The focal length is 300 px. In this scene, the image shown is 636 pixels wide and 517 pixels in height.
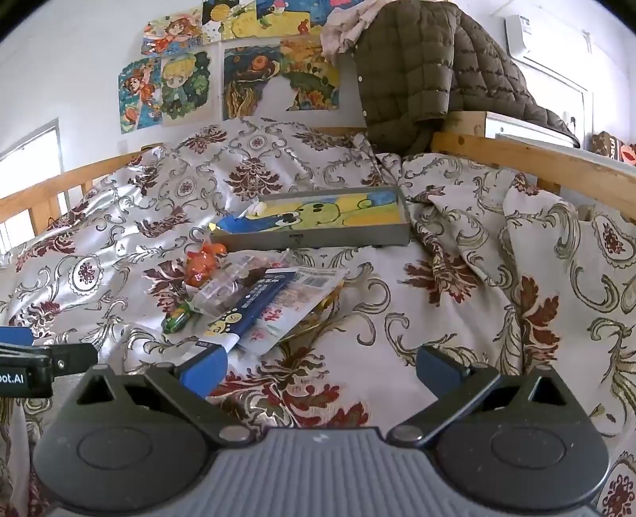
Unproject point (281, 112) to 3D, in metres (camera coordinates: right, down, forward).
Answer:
(-0.183, -0.726, 1.161)

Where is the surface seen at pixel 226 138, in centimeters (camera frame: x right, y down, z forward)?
(-31.5, -45.2, 86.1)

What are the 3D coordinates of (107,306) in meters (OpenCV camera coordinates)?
(-0.301, 0.042, 0.330)

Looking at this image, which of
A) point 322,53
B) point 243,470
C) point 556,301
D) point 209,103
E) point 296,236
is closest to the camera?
point 243,470

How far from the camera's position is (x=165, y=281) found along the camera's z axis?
0.383m

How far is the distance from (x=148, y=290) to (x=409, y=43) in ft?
3.101

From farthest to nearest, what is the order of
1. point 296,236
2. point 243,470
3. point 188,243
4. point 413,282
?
point 188,243
point 296,236
point 413,282
point 243,470

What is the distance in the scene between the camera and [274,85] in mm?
1096

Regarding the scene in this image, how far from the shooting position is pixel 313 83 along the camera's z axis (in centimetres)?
110.7

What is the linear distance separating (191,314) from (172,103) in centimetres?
123.9

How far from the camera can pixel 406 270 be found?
38.8 cm

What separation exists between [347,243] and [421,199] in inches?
7.74

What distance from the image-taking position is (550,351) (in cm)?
20.3

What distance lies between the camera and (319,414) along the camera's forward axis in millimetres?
200

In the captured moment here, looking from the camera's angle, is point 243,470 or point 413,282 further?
point 413,282

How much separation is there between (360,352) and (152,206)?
0.705m

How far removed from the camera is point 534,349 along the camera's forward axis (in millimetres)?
213

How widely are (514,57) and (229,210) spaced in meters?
1.696

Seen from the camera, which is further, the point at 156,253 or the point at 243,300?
the point at 156,253

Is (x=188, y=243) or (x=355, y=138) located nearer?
(x=188, y=243)

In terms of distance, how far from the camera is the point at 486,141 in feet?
1.731

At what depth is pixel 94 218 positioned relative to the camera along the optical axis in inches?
21.12

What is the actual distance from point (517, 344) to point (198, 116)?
140.5 cm
